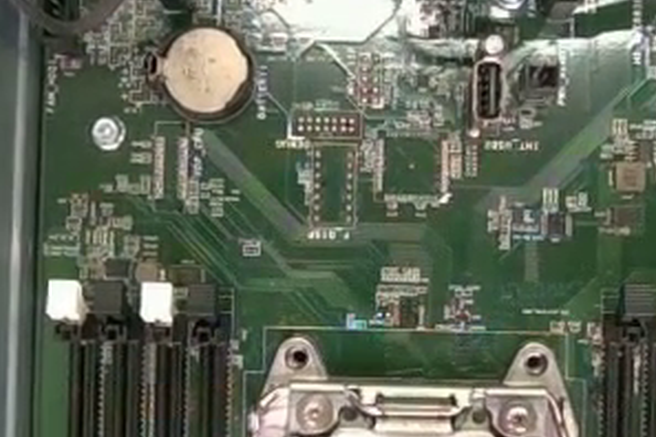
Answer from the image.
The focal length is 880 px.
> Would the gripper, opening to 0.04 m, be too small for the coin battery? (Y/N)
N
> To get to the cover located at (x=407, y=409), what vertical direction in the photo does the board located at (x=407, y=215) need to move in?
down
> Camera stays still; the coin battery moves. Right or left to be horizontally centred?
right
> Which is it in the photo: is the coin battery to the left or to the right of the board located at (x=407, y=215)?
left
> In this image, would the cover located at (x=407, y=409) be right or left of the coin battery?
right
> quick one: in the image, would the coin battery go down or up to get to the board located at (x=407, y=215)?
down
